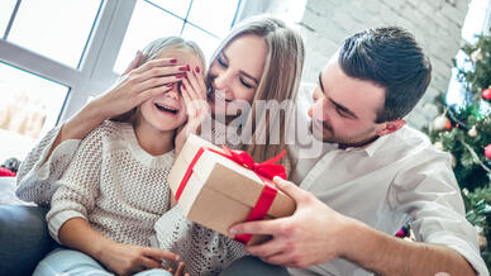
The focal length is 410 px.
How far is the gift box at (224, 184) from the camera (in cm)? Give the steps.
Opposite edges: (168, 176), (286, 176)
Real size ≈ 22.1 cm
Apparent size = 286 - 168 = 118 px
Distance = focal length · real size / apparent size = 410 · 22.1 / 118 = 76.8 cm
